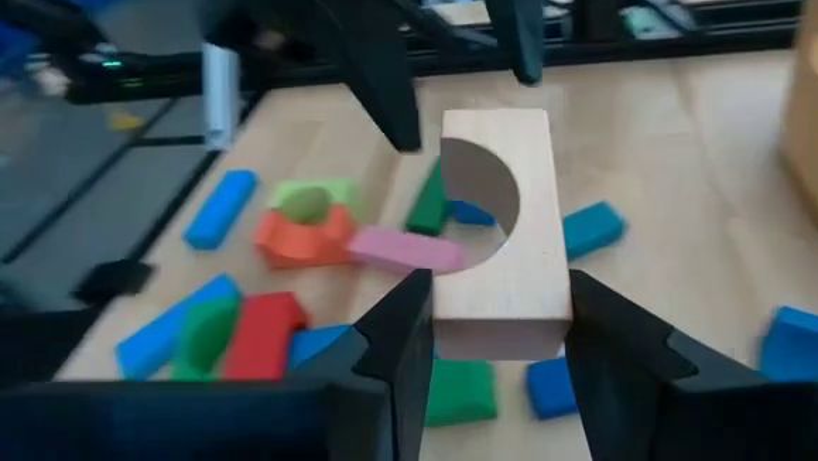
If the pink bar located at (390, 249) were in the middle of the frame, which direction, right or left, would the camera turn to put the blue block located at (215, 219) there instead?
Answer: Left.
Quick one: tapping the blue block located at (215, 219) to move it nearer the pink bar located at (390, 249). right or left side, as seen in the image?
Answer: Left.
